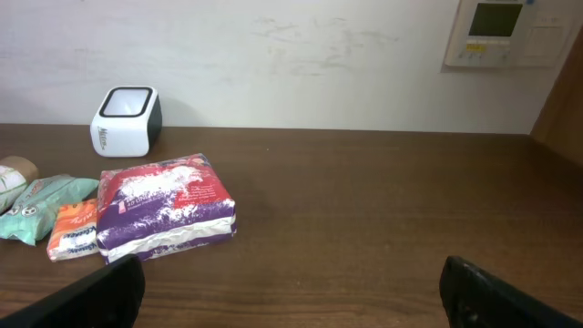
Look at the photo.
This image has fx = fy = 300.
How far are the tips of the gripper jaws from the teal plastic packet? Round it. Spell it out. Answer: thirteen inches
